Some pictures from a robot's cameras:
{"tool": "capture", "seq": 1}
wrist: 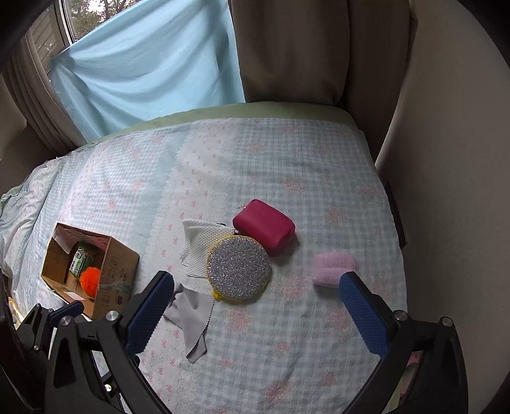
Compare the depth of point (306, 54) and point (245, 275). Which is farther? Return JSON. {"value": "point (306, 54)"}
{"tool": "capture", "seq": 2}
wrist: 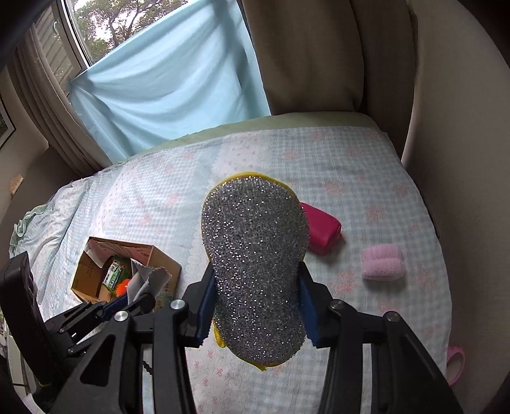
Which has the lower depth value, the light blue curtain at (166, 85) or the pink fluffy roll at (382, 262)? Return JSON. {"value": "pink fluffy roll"}
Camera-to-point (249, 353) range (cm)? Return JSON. {"value_cm": 9.4}
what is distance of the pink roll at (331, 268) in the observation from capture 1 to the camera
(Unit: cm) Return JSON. {"value_cm": 27.8}
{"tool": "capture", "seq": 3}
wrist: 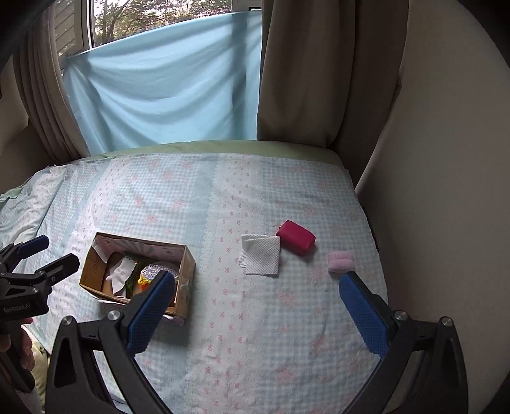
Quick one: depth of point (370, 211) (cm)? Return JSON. {"value_cm": 82.1}
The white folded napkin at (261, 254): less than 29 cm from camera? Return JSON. {"value": false}
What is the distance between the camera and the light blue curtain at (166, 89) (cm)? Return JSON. {"value_cm": 79.4}
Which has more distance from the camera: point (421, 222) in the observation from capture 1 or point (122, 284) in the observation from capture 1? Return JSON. {"value": "point (421, 222) in the observation from capture 1"}
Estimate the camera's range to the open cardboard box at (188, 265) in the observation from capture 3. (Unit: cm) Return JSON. {"value_cm": 45.2}
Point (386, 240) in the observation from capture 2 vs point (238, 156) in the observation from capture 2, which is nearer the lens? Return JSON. {"value": "point (386, 240) in the observation from capture 2"}
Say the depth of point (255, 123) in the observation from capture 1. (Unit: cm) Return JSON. {"value_cm": 54.0}
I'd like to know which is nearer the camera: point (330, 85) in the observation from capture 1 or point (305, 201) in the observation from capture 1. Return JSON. {"value": "point (305, 201) in the observation from capture 1"}
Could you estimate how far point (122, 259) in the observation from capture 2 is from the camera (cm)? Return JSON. {"value_cm": 44.1}
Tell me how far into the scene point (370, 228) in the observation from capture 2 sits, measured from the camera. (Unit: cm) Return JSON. {"value_cm": 33.3}
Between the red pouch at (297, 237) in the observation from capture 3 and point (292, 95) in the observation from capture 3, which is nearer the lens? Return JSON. {"value": "red pouch at (297, 237) in the observation from capture 3"}
